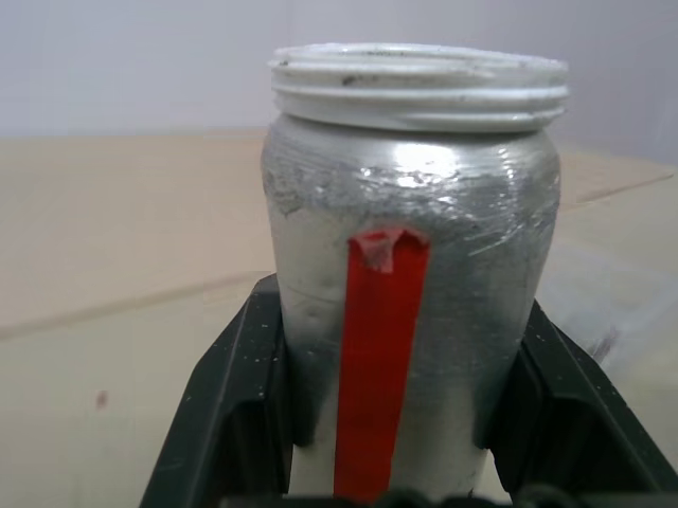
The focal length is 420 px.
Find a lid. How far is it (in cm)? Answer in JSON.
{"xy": [379, 94], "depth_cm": 5.2}
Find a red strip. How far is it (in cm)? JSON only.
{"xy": [361, 449], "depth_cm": 6.4}
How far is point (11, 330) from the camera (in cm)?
16.4
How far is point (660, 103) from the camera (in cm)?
77.8
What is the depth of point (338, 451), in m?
0.066
